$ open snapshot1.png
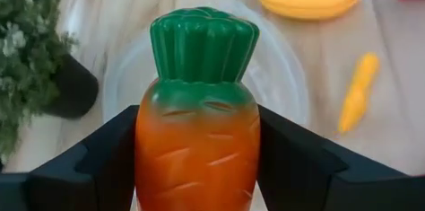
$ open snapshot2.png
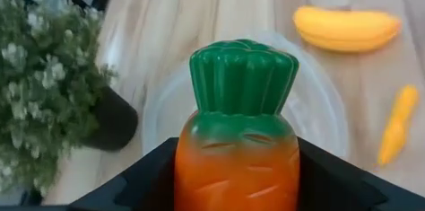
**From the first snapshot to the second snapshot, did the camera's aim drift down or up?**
Up

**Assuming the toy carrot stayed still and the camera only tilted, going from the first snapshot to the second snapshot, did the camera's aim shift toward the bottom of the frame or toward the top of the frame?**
Toward the top of the frame

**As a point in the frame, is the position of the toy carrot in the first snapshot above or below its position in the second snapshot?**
Above

